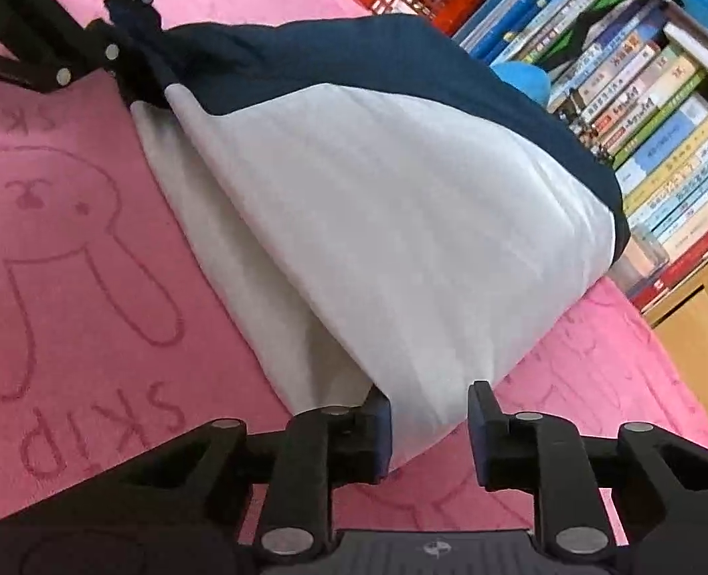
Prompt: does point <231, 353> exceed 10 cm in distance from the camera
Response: Yes

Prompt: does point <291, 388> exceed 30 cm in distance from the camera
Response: No

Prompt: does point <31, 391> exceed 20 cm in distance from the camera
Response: No

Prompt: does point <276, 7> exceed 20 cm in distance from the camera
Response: Yes

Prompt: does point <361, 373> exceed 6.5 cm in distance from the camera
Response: Yes

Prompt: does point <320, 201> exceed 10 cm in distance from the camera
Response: Yes

